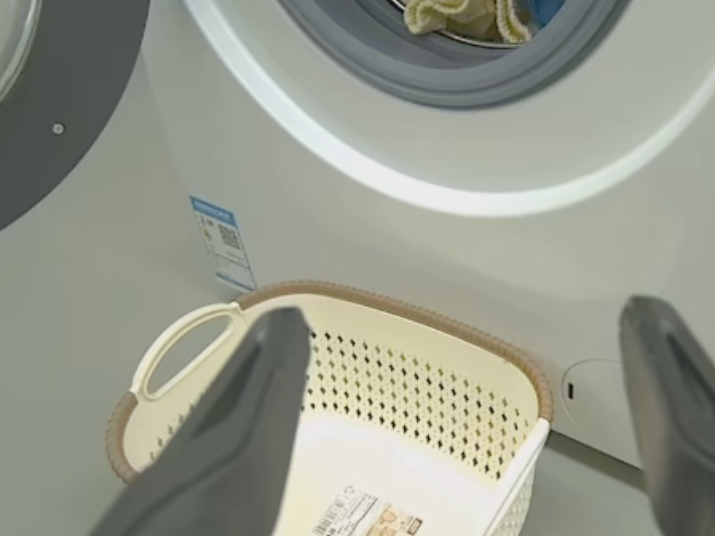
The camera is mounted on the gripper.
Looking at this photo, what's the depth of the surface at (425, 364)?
0.653 m.
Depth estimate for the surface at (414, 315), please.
0.636 m.
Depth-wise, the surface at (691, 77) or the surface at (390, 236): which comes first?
The surface at (691, 77).
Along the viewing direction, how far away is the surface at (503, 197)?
0.563 m.
